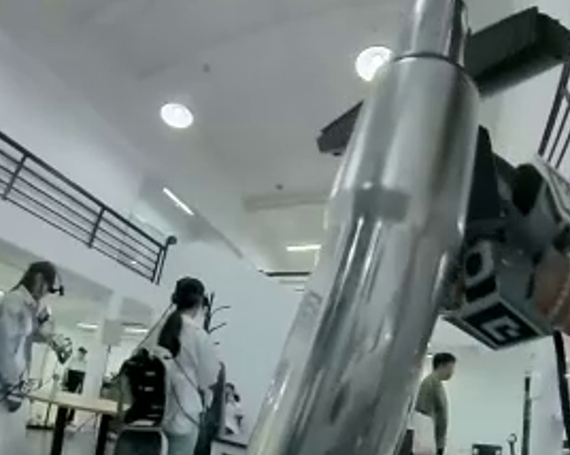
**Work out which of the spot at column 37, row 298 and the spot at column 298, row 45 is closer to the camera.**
Of the spot at column 298, row 45 and the spot at column 37, row 298, the one nearer the lens is the spot at column 37, row 298.

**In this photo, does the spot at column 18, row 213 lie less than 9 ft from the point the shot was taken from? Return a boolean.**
False

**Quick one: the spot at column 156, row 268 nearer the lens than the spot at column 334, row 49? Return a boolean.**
False

